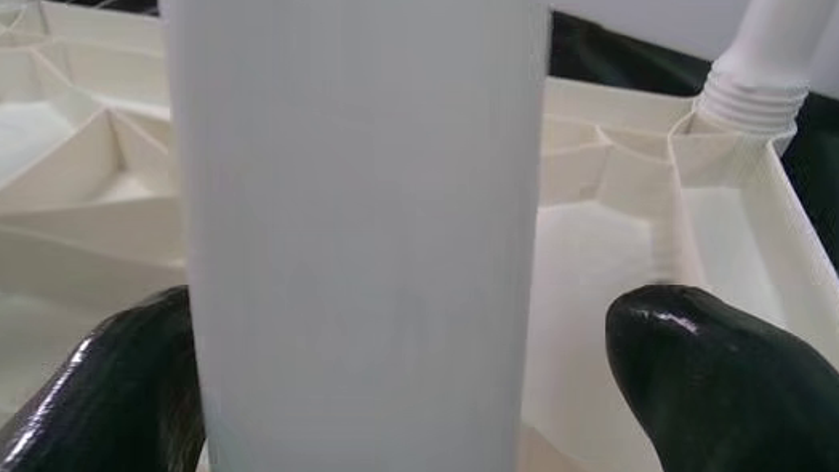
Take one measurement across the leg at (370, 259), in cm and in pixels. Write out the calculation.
Actual span ≈ 3.6 cm
Opposite edges: (189, 259), (532, 259)
Span in the image = 532 − 189 = 343 px
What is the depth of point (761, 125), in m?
0.285
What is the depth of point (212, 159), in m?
0.062
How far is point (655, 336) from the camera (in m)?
0.085
